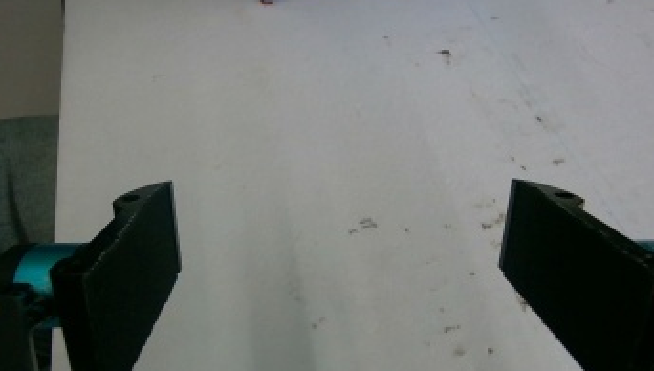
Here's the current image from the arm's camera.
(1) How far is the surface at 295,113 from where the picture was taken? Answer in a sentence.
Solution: It's 10.2 in away.
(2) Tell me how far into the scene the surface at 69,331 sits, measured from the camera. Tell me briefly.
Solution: About 2.5 in from the camera.
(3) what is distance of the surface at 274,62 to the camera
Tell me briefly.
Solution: Close to 10.9 in.
